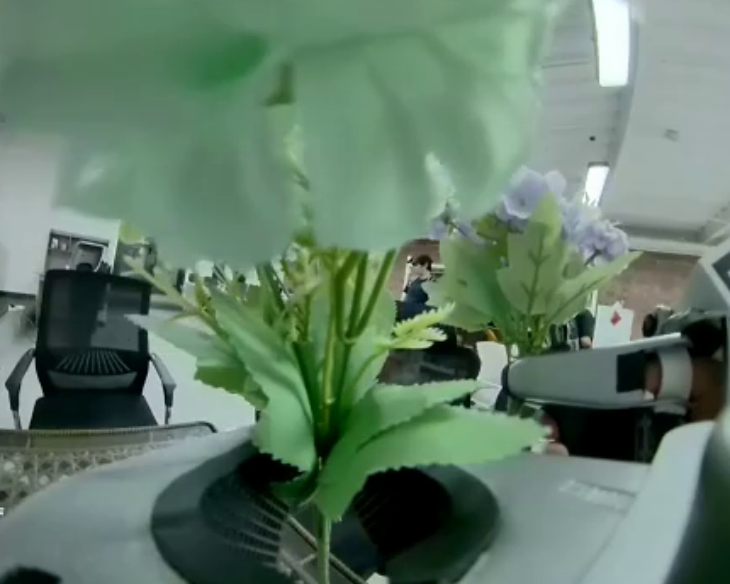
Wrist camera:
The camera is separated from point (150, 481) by 1.8 inches.
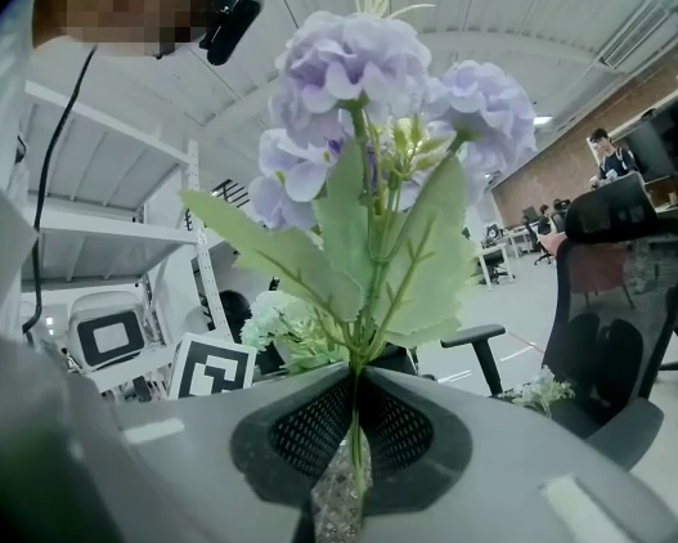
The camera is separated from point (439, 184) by 3.3 inches.
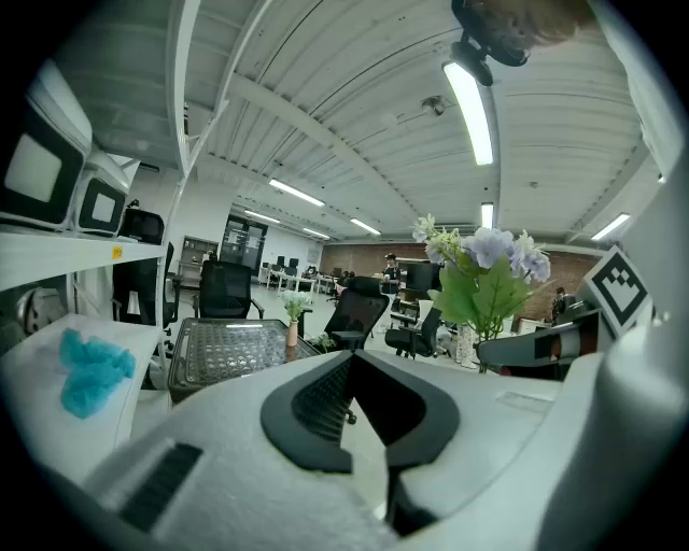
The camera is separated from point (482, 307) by 6.5 inches.
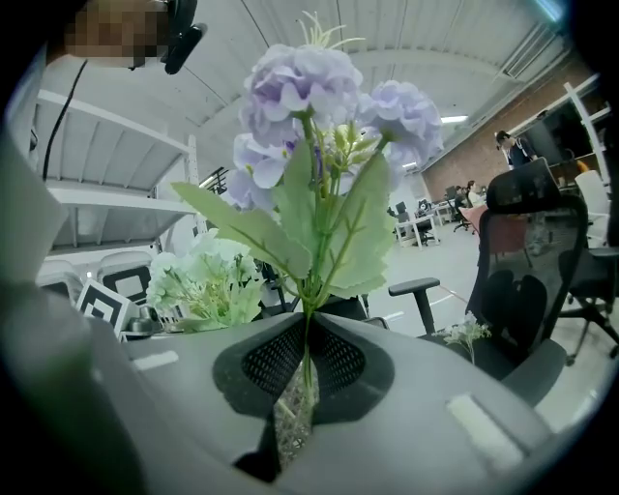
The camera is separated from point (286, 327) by 3.1 inches.
